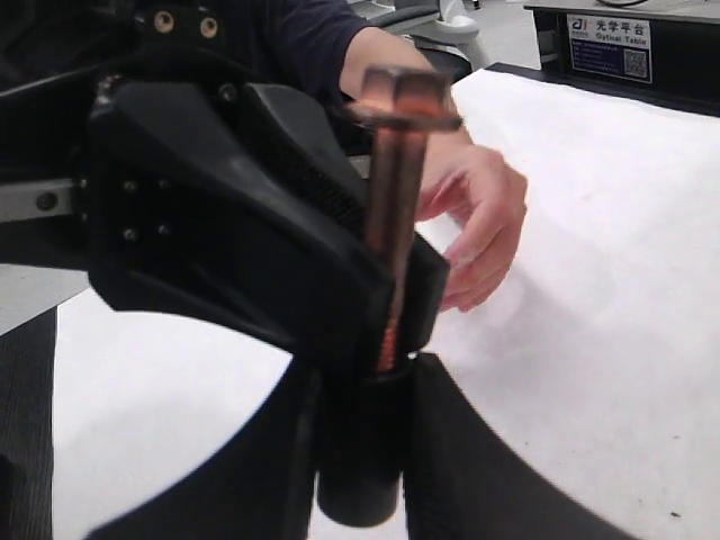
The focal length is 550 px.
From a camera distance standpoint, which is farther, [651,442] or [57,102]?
[651,442]

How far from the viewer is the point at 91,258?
123 millimetres

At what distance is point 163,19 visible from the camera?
0.136 m

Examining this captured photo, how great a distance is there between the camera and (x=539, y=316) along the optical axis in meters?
0.367

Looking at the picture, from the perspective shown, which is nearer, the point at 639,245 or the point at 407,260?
the point at 407,260

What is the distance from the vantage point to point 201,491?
2.85 inches

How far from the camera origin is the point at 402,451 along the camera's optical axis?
0.356 ft

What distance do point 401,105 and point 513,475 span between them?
5.6 cm

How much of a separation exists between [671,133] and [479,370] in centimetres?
28.9

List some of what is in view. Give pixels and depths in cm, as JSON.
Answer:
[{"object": "black sleeve", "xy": [357, 485], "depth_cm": 10.8}]

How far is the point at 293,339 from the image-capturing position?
107 millimetres

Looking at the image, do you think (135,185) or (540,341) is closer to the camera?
(135,185)

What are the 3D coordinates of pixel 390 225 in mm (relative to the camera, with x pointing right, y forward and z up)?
(4, 90, 3)

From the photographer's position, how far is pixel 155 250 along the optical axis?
126 millimetres

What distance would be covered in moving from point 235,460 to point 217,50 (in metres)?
0.106

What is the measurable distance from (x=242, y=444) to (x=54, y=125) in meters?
0.086

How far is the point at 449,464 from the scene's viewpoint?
0.084 m

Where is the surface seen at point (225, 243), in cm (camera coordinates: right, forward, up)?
(-3.0, 11.5, 0.1)
